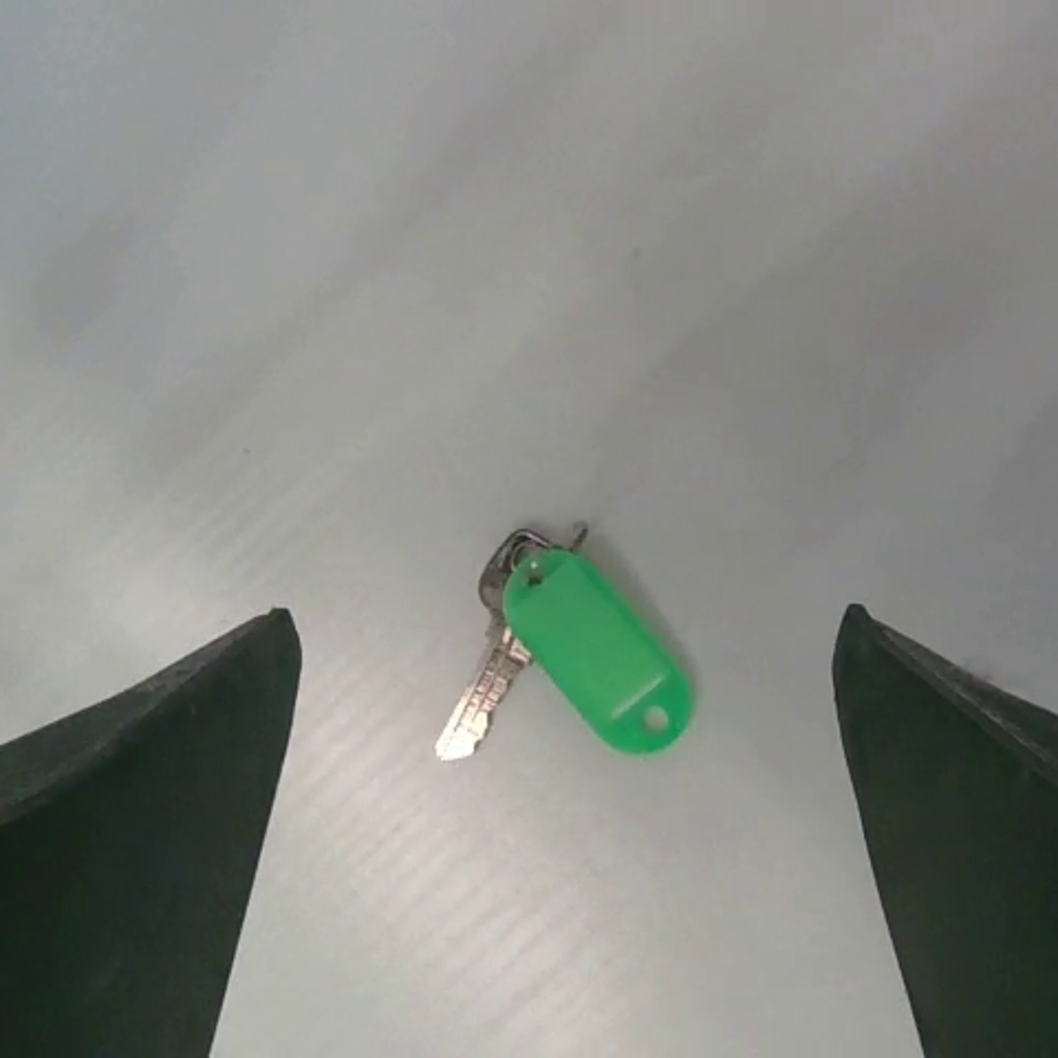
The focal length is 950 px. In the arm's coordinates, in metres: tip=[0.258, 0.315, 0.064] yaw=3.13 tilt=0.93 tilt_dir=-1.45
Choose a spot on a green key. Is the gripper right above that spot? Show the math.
Green key: at (613, 671)
Spot straight below the gripper: (602, 617)
Gap right in the image ≈ 0.002 m
Gap up in the image ≈ -0.011 m
Image right, in the arm's axes = (cos(yaw), sin(yaw)) = (cos(3.13), sin(3.13)) = (-1.000, 0.012)
Image up, in the arm's axes = (-sin(yaw), cos(yaw)) = (-0.012, -1.000)
Move = gap right * image right + gap up * image up = 0.002 * (-1.000, 0.012) + (-0.011) * (-0.012, -1.000) = (-0.002, 0.011) m
Goal = tip + move = (0.258, 0.315) + (-0.002, 0.011) = (0.256, 0.326) m
Distance to move = sqrt((-0.002)^2 + 0.011^2) = 0.011 m
Lined up (within 0.02 m)? 0.011 < 0.02, so yes
